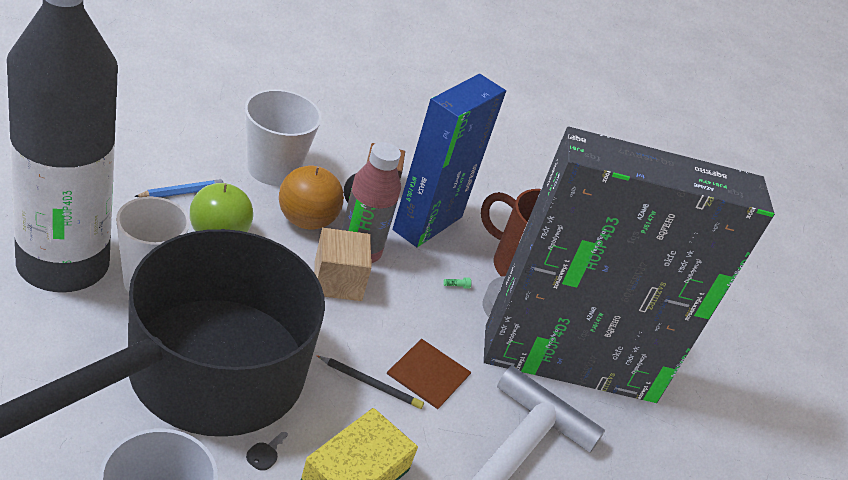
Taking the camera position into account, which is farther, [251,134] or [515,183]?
[515,183]

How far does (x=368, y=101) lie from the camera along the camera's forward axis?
131.6 centimetres

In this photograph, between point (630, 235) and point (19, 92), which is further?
point (630, 235)

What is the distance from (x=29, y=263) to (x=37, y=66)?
220 mm

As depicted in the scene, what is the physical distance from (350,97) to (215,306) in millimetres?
432

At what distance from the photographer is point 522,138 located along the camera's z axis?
133.9 centimetres

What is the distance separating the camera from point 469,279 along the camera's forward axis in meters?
1.087

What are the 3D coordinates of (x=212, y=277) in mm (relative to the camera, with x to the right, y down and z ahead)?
(-206, 36, 966)

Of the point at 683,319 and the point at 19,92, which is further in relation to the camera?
the point at 683,319

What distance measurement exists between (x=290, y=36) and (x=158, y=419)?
0.681 metres

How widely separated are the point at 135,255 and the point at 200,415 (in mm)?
172

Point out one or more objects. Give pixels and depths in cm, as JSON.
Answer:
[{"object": "key", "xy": [265, 453], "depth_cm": 87.0}, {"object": "hammer", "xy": [536, 425], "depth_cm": 93.8}]

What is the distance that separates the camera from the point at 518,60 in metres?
1.492

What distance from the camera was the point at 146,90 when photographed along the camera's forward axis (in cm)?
121.9

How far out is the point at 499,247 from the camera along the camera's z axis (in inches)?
44.16

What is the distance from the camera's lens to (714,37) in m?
1.712

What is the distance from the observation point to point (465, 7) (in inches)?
62.04

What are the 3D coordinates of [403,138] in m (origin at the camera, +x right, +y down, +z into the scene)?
(-0.026, -0.130, 1.273)
